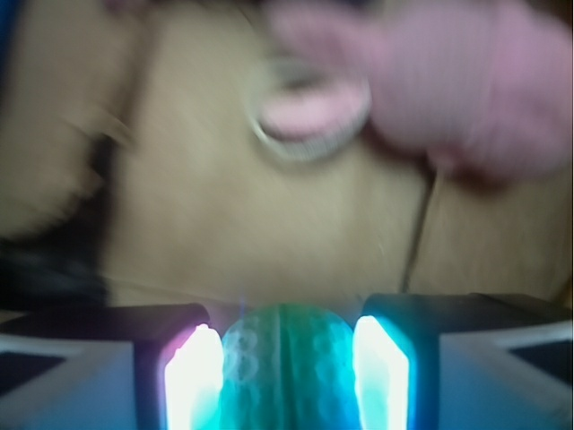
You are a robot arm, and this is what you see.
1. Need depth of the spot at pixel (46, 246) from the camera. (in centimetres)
9.6 centimetres.
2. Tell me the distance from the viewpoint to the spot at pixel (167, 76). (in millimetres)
108 millimetres.
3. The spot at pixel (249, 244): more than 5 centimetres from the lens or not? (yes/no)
Yes.
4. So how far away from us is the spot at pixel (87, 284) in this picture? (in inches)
3.8 inches.
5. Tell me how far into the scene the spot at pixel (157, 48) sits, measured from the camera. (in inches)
4.3 inches.
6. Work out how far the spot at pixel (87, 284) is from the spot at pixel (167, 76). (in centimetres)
8.0 centimetres.
